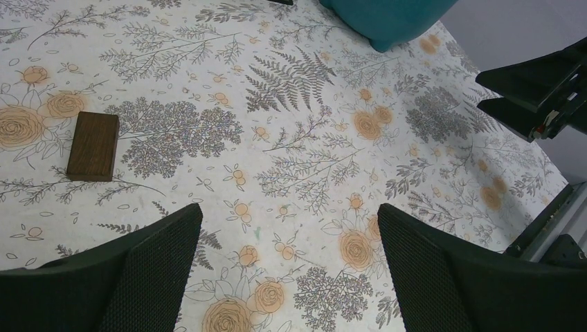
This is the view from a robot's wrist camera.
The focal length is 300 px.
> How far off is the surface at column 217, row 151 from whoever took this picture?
The estimated depth of the surface at column 217, row 151 from the camera is 0.302m.
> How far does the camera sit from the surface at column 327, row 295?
Seen from the camera, the surface at column 327, row 295 lies at a depth of 0.280m.
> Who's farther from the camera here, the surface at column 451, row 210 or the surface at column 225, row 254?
Of the surface at column 451, row 210 and the surface at column 225, row 254, the one sitting further away is the surface at column 451, row 210.
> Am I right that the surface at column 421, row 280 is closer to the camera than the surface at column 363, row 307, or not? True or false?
True
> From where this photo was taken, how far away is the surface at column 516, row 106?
Along the camera's viewing axis, the surface at column 516, row 106 is 0.408m out.
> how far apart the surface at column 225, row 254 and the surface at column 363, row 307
The surface at column 225, row 254 and the surface at column 363, row 307 sit about 0.144m from each other.
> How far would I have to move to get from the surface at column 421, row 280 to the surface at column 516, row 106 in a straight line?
The segment joining the surface at column 421, row 280 and the surface at column 516, row 106 has a length of 0.422m.
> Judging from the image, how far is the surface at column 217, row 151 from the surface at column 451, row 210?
The Euclidean distance from the surface at column 217, row 151 to the surface at column 451, row 210 measures 0.310m.
